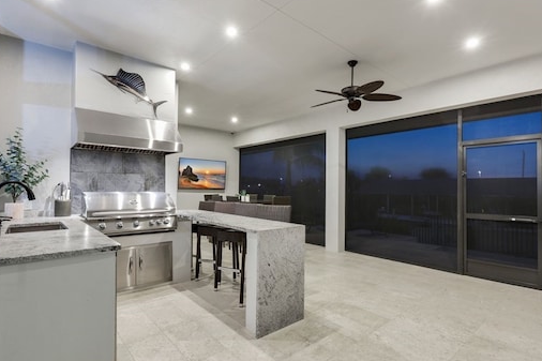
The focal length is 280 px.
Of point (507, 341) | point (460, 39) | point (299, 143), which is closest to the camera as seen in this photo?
point (507, 341)

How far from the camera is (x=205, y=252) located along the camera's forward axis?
547 centimetres

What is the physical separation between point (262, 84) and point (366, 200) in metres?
3.02

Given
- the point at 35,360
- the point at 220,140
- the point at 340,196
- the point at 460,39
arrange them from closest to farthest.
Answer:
the point at 35,360 → the point at 460,39 → the point at 340,196 → the point at 220,140

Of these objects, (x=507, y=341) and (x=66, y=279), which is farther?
(x=507, y=341)

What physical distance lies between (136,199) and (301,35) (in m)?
2.87

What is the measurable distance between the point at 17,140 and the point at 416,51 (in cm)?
492

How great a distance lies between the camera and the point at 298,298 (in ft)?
8.56

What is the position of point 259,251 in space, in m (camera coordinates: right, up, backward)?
(-0.09, -0.59, -2.34)

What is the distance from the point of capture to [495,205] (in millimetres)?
3963

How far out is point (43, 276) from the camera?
1.41 metres

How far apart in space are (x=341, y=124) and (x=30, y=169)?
4.95m

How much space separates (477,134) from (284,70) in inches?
120

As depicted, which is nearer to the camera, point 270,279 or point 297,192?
point 270,279

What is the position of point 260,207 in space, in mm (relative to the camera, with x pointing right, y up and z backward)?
(-131, -362, -3746)

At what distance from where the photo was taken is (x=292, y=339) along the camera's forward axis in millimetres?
2301

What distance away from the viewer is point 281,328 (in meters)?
2.46

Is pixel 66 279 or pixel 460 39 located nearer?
pixel 66 279

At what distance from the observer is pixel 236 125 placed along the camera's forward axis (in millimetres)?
7637

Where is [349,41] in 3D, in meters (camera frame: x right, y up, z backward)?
(0.92, 1.62, -3.29)

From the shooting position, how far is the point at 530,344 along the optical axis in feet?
7.42

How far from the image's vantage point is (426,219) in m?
4.71

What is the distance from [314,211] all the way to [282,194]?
3.82ft
